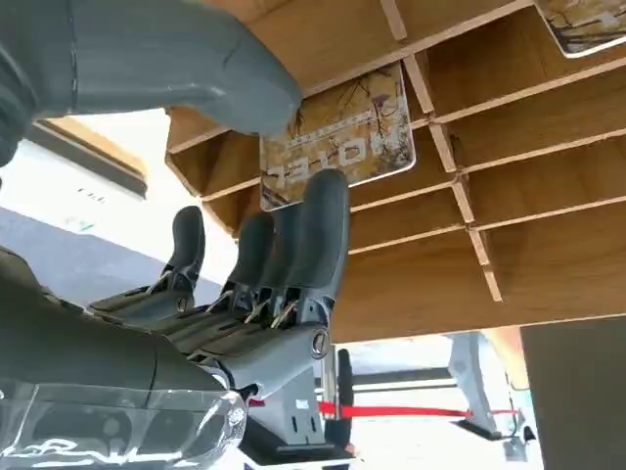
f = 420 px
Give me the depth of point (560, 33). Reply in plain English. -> 9.5 cm.
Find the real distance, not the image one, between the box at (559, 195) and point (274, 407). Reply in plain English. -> I'd say 135.5 cm.
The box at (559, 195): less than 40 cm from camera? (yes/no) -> yes
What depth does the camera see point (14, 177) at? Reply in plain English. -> Somewhere near 27.1 cm.
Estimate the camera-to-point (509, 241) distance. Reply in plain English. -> 21.3 cm.
